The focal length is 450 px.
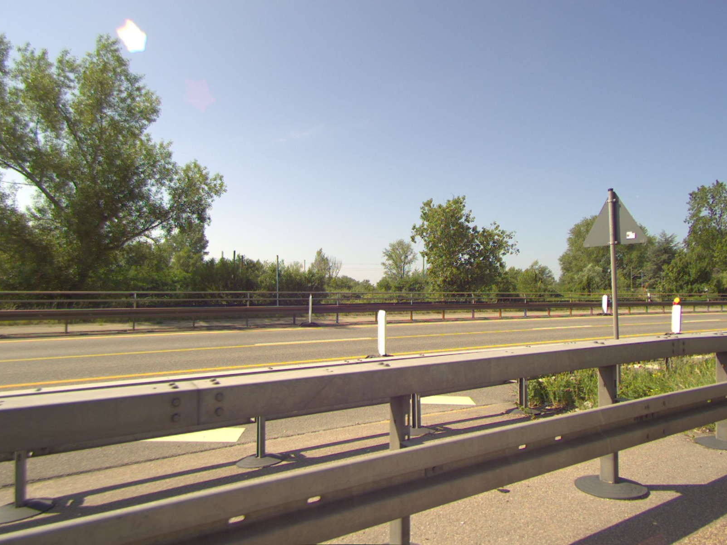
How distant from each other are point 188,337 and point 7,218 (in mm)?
11229

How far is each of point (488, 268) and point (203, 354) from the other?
2629cm

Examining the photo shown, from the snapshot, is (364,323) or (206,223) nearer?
(364,323)

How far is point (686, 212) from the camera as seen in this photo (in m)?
73.5

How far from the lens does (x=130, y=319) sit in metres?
17.7

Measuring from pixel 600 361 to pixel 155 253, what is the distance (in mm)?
24878

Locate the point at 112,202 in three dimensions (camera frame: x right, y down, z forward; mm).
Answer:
(-11250, -3014, 19865)

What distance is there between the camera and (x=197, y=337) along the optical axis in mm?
13517

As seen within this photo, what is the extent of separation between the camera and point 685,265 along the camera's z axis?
162ft

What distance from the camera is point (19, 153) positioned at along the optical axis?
747 inches

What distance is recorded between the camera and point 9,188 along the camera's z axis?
768 inches

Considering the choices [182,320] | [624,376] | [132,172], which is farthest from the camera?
[132,172]

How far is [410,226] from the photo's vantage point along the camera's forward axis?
108 ft

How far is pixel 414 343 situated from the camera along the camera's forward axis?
13.5 m

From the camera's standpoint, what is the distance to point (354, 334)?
15114mm

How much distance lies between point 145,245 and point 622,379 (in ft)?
76.6

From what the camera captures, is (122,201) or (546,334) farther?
(122,201)

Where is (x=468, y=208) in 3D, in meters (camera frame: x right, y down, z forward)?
(7.36, -4.31, 31.53)

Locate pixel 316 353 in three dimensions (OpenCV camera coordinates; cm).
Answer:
(-118, 197, 1122)

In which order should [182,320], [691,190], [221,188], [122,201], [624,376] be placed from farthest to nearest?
[691,190]
[221,188]
[122,201]
[182,320]
[624,376]

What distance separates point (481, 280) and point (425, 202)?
6.97 m

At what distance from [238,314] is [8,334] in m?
8.94

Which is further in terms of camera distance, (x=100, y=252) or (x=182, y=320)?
(x=100, y=252)
